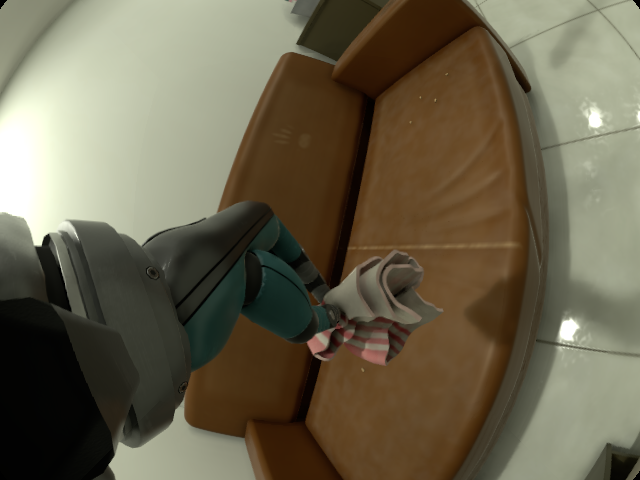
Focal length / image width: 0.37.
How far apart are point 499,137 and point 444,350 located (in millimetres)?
405

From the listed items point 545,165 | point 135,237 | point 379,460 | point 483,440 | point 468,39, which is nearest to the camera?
point 483,440

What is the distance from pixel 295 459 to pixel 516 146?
926mm

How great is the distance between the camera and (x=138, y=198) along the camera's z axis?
27.31 inches

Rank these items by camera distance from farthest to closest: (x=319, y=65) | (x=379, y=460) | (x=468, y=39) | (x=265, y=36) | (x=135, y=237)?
(x=265, y=36), (x=319, y=65), (x=135, y=237), (x=468, y=39), (x=379, y=460)

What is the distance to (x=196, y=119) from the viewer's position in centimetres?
78.4

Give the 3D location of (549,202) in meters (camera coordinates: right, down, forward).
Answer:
(0.705, -0.115, 0.481)

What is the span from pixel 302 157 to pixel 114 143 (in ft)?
2.546

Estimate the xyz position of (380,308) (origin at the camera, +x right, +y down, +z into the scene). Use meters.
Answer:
(0.040, 0.045, 0.148)

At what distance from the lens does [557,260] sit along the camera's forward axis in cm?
43.3

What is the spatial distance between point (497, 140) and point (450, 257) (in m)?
0.247

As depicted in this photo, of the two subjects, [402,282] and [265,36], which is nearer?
[402,282]

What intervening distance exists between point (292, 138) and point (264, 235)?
73.1cm

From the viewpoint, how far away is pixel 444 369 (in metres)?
0.330

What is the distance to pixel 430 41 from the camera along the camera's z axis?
502 mm

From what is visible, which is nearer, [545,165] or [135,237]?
[545,165]

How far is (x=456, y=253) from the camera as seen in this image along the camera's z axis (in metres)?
0.385

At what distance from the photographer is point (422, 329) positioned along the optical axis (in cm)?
40.7

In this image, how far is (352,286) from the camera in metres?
0.161

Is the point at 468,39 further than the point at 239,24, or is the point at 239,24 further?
the point at 239,24

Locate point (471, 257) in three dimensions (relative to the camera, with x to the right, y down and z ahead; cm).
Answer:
(26.2, 3.0, 35.3)

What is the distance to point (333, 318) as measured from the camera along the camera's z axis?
150 mm

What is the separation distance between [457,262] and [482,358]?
0.575 ft
